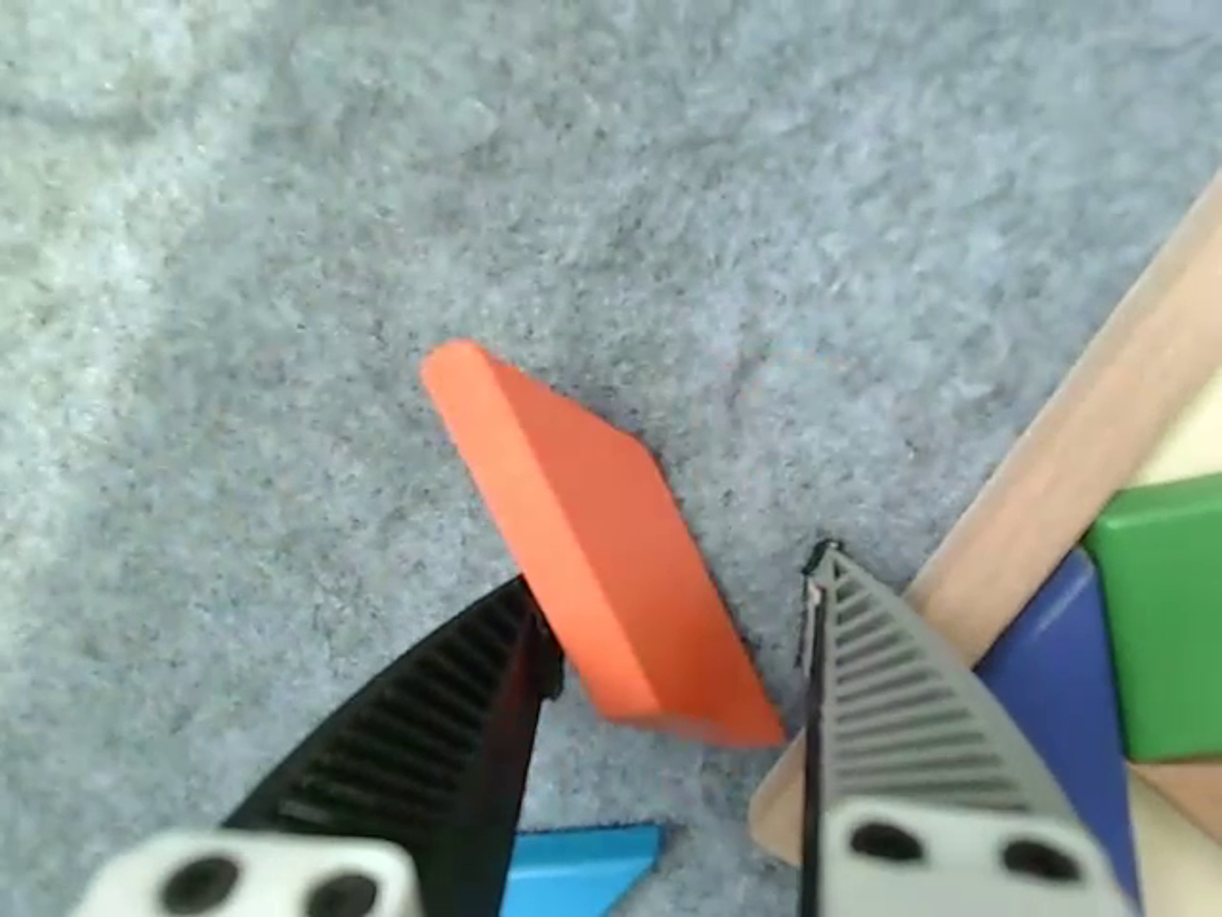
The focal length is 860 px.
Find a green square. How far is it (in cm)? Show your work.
Position in the image: (1156, 539)
Edges: (1154, 486), (1154, 759)
Apparent size = 759 - 486 = 273 px
Physical size ≈ 3.6 cm
Distance = focal length · physical size / apparent size = 860 · 3.6 / 273 = 11.3 cm
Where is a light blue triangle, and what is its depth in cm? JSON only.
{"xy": [566, 874], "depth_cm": 13.2}
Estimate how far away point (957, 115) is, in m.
0.101
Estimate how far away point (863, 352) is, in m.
0.111
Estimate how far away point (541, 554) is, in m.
0.096
